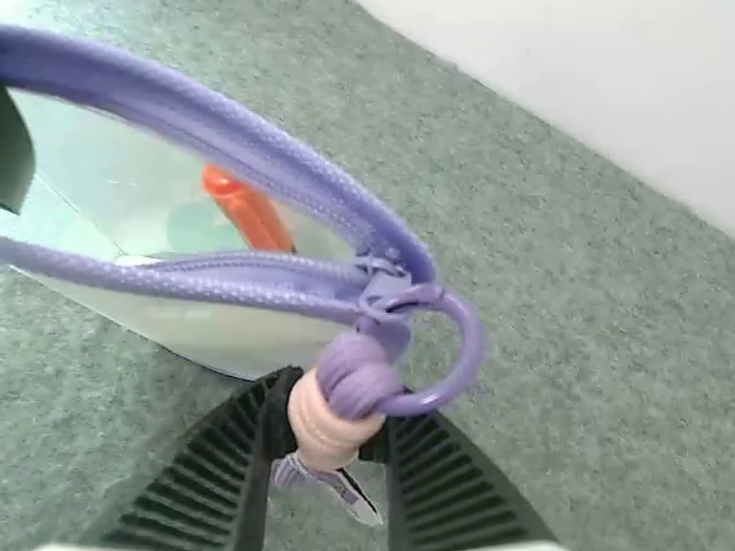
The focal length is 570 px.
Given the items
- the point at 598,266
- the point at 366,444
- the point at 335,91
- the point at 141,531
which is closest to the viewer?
the point at 141,531

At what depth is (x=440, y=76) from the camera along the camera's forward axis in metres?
0.468

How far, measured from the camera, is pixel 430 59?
1.564 feet

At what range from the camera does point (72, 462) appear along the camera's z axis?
0.857 feet

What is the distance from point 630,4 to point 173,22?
32.9cm

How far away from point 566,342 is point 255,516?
0.968ft

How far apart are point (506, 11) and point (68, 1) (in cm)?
32.9

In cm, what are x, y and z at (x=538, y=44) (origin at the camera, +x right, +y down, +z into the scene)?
(13.0, -17.4, 43.4)

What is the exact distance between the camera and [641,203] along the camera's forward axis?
434 millimetres

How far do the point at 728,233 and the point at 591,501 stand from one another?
25.8 cm

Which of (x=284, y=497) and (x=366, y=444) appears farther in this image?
(x=284, y=497)

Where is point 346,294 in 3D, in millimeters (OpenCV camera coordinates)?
(-5, 4, 119)

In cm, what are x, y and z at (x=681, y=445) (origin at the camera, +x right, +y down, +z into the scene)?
(18.1, 9.8, 32.9)

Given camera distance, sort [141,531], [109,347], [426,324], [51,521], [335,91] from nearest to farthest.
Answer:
[141,531]
[51,521]
[109,347]
[426,324]
[335,91]

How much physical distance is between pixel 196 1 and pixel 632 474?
456 mm

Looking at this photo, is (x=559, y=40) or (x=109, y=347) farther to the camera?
(x=559, y=40)

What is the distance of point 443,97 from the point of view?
0.454m

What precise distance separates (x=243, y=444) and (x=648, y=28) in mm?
406

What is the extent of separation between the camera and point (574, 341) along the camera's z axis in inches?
13.92

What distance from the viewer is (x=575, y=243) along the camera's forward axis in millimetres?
398

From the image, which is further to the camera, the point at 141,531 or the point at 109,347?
the point at 109,347

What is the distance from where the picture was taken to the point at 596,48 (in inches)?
16.23

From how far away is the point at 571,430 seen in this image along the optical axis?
320mm
